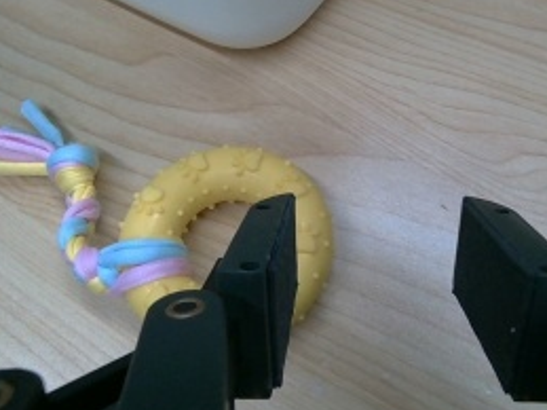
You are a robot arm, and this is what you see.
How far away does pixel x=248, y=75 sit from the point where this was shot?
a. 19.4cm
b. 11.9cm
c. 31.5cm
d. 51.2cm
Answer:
a
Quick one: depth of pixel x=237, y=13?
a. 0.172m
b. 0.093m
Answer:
a
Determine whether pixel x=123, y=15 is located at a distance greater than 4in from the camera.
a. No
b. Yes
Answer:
b
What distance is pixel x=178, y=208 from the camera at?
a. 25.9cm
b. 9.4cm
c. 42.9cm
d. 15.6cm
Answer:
d
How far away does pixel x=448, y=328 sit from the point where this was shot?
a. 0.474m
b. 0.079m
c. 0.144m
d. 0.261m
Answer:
c
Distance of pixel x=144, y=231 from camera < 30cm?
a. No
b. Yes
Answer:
b
